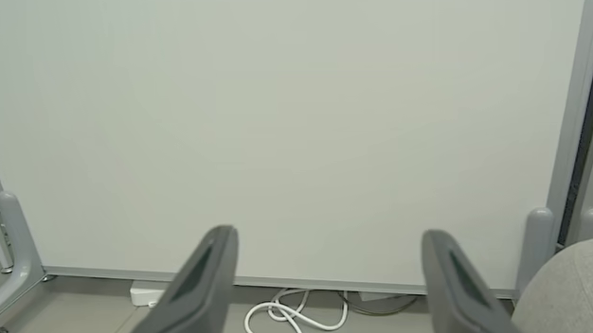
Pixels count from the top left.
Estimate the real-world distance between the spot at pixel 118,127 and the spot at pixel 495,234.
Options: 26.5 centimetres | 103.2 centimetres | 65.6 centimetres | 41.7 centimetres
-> 65.6 centimetres
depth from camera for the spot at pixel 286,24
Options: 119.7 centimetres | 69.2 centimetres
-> 69.2 centimetres
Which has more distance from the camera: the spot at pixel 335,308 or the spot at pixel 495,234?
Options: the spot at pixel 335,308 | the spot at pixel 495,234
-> the spot at pixel 335,308
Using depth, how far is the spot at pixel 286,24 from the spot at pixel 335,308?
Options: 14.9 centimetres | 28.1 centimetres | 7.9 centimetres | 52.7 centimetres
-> 52.7 centimetres
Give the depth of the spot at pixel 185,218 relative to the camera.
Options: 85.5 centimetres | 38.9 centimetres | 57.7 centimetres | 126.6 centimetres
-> 85.5 centimetres
